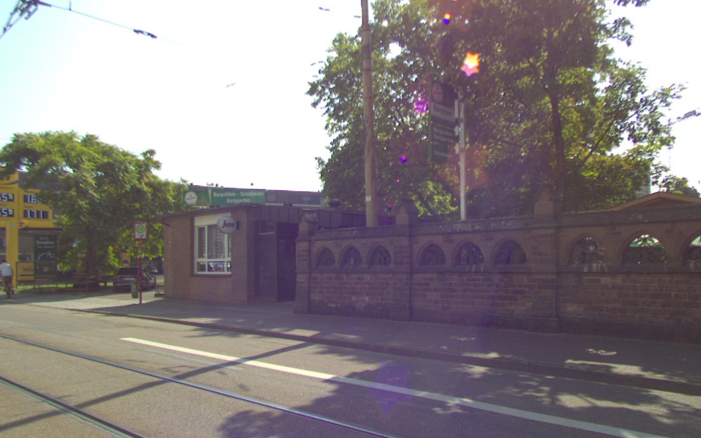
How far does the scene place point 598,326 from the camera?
945cm

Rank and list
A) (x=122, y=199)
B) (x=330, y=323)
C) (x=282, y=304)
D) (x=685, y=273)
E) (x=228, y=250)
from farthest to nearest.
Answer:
(x=122, y=199), (x=228, y=250), (x=282, y=304), (x=330, y=323), (x=685, y=273)

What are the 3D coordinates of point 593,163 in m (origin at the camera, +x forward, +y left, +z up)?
(12.87, -5.87, 1.30)

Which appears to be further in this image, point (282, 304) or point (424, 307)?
point (282, 304)

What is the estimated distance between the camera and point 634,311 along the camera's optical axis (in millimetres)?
9137

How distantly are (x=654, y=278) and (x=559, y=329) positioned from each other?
1881 millimetres

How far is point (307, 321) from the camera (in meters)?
13.4

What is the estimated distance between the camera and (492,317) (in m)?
10.9

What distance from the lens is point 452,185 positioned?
35.8 meters

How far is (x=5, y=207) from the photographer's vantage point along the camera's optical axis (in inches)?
1439

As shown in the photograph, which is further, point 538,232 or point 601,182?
point 601,182

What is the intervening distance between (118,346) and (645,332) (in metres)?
9.63

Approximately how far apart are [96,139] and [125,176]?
13.8 feet

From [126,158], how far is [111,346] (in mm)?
22985

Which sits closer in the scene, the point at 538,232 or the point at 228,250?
the point at 538,232

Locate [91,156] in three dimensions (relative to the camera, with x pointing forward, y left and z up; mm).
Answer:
(30397, 14292, 3309)

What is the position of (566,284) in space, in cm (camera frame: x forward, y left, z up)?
(999, -411, -121)

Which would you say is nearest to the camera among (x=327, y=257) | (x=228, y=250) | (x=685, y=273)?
(x=685, y=273)

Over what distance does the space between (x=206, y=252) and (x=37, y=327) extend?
7.65 meters

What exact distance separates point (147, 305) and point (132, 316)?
3985mm

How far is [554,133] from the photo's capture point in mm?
12704

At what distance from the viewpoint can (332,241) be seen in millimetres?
14379

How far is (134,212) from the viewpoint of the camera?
33.2 meters
